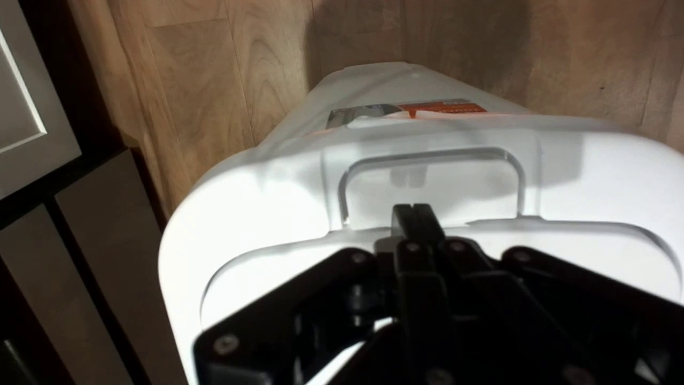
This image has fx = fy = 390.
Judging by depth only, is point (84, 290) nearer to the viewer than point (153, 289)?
Yes.
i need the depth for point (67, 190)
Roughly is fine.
Close to 60 centimetres.
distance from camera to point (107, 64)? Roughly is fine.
Approximately 74 centimetres.
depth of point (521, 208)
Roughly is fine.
19 centimetres or so.
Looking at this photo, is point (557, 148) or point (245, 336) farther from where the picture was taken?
Point (557, 148) is further away.
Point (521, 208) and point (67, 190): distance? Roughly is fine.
The distance is about 65 centimetres.
